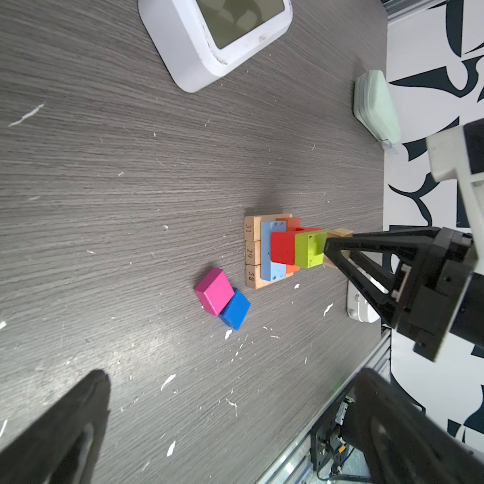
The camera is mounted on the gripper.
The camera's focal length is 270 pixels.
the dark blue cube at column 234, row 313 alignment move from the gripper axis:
Right by 1cm / down by 10cm
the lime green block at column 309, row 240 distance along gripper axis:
16cm
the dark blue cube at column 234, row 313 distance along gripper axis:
15cm
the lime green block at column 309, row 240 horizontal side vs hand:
Right
